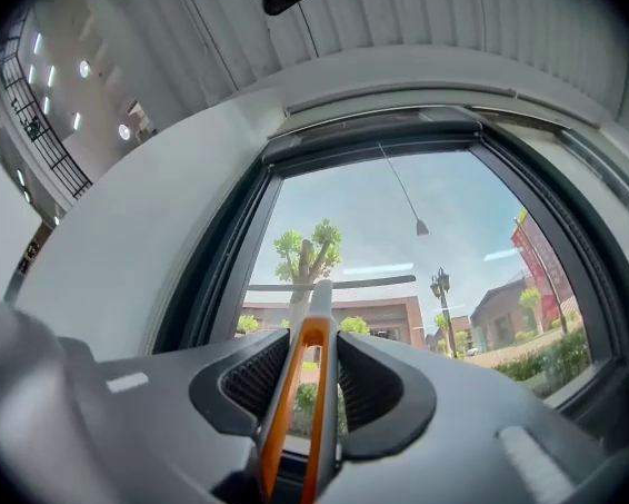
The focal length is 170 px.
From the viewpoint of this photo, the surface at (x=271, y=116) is 0.75 m away.
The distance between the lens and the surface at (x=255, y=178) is 0.54 m.
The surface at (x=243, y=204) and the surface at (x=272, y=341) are 0.45 m apart.
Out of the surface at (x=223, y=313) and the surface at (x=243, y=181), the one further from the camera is the surface at (x=243, y=181).
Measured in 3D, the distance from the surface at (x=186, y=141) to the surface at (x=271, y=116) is 0.65 m.
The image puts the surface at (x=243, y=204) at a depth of 0.45 m.
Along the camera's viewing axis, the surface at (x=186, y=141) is 0.31 m out.
